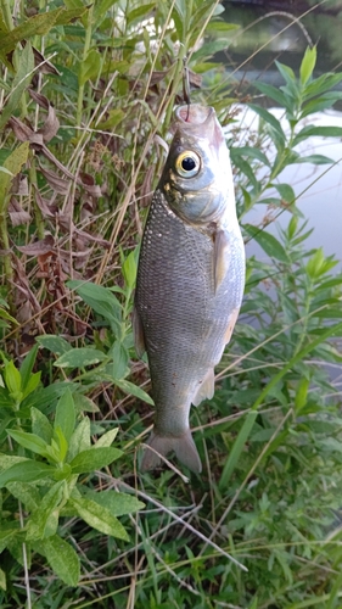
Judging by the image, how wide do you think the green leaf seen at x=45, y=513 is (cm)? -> 1.5cm
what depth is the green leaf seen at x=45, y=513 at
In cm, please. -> 47.0cm
